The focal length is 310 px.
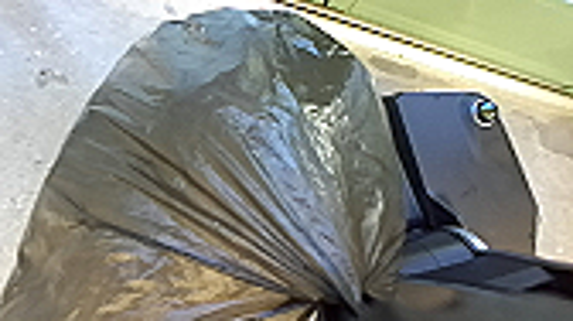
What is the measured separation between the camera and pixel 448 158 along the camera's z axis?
54.6cm

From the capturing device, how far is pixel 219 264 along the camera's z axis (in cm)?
13.0

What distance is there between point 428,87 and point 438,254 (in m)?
0.679

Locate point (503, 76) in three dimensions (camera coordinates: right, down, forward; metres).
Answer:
(0.730, -0.283, 1.041)

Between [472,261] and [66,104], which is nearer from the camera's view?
[472,261]

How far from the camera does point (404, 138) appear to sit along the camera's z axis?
0.550 m

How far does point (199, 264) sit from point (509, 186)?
62.7 centimetres

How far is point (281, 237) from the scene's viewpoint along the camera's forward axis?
13.1 centimetres

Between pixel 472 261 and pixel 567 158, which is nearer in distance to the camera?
pixel 472 261

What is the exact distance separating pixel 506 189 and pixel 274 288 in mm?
595

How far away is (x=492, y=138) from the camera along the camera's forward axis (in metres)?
0.587

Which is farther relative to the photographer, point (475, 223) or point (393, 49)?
point (393, 49)

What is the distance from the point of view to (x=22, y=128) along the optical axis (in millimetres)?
633

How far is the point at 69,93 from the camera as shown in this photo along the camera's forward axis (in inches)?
26.32

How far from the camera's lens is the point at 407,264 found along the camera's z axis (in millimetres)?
402

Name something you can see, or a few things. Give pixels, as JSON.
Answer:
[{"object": "trash bag", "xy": [223, 162]}]

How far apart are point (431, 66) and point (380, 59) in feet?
0.599

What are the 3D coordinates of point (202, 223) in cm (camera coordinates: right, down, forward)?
(-3.6, 2.7, 13.5)
